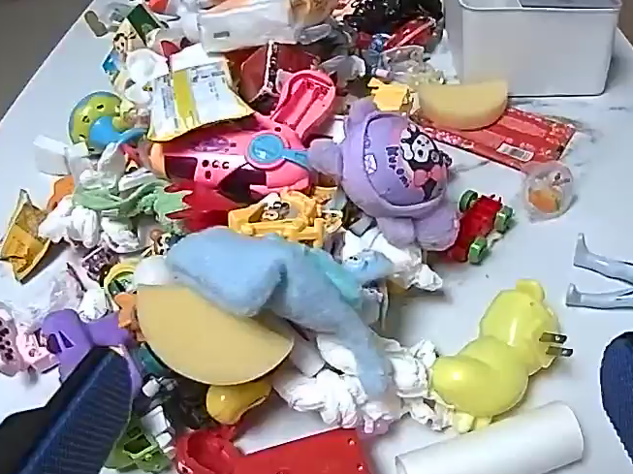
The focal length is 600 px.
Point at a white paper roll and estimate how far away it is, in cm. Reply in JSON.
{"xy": [535, 441], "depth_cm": 29.8}
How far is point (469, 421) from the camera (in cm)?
32.7
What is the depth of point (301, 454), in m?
0.310
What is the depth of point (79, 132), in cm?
54.1
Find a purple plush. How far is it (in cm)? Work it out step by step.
Location: (390, 170)
Edge pixels: (345, 125), (456, 235)
Size in pixels = sqrt((456 - 345)**2 + (235 - 125)**2) = 156 px
Actual size ~ 10.4 cm
Depth = focal length * actual size / size in pixels = 600 * 10.4 / 156 = 40.0 cm
